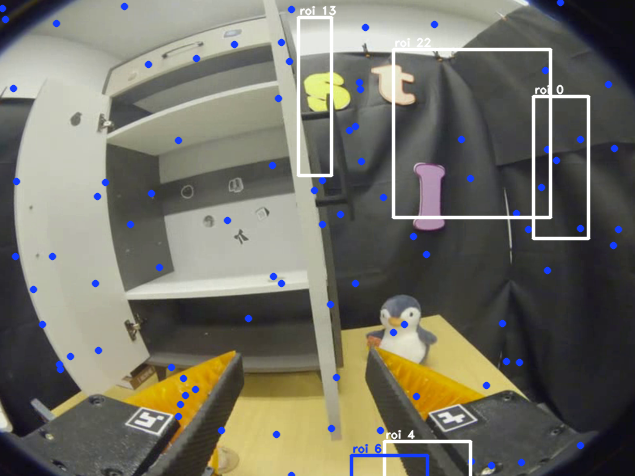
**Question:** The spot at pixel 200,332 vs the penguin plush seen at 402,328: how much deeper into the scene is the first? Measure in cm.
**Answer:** 13.2 cm

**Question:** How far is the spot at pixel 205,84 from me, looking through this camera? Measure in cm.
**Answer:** 54.6 cm

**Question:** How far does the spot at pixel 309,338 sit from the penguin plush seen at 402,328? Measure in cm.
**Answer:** 24.0 cm

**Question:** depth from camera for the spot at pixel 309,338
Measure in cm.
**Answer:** 62.4 cm

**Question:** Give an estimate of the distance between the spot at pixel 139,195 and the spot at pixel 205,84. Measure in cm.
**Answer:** 41.4 cm

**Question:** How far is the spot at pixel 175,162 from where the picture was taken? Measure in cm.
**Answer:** 72.3 cm

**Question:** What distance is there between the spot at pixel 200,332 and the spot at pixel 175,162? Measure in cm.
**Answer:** 62.7 cm

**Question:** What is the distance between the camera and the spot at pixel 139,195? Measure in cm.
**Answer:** 61.8 cm

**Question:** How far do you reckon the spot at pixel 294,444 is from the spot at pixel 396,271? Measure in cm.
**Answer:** 78.4 cm

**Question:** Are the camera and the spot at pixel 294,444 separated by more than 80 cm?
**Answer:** no

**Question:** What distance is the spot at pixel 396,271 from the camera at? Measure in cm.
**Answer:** 97.4 cm

